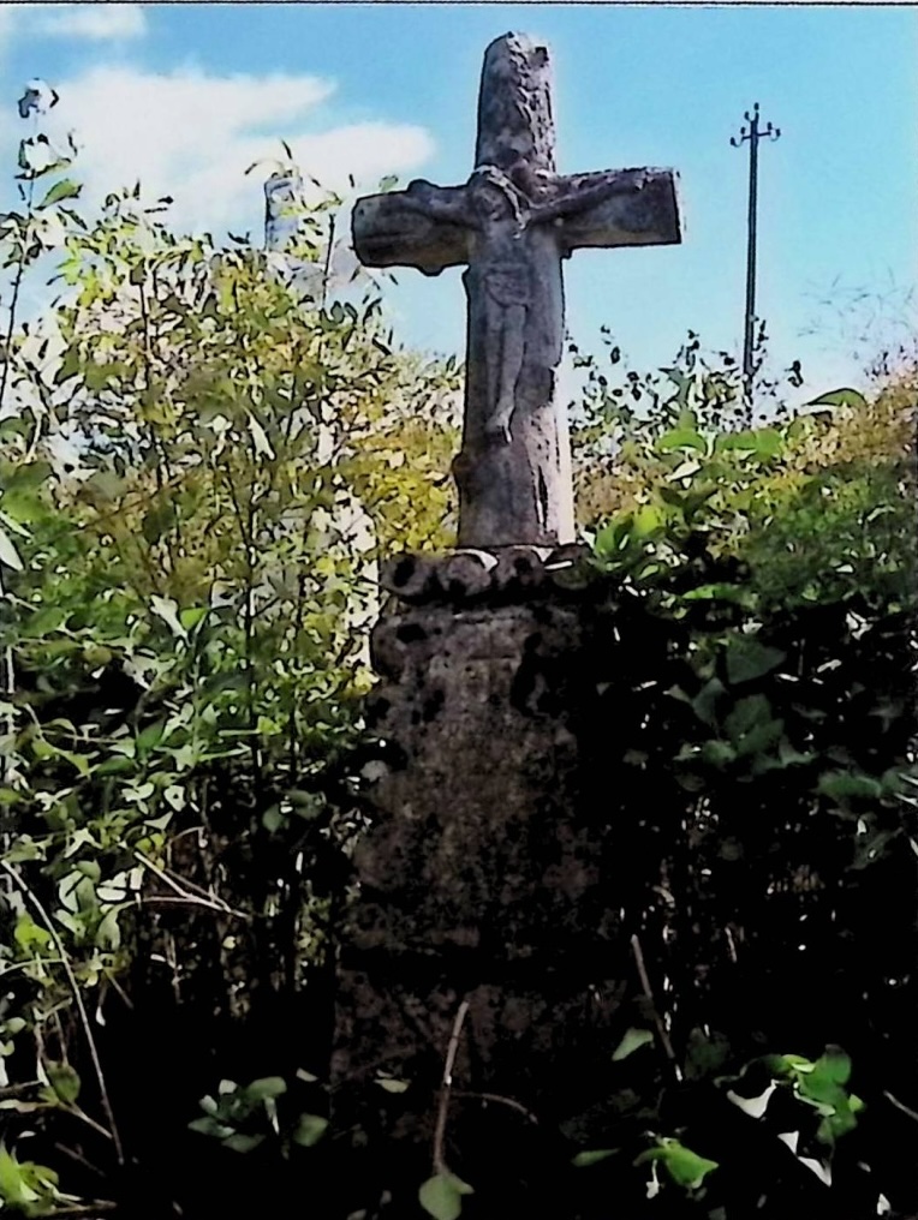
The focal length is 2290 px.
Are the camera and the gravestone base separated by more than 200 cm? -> Yep
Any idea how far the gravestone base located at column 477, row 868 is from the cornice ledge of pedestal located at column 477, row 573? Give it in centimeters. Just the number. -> 56
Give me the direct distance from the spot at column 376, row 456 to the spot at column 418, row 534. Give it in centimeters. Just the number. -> 20
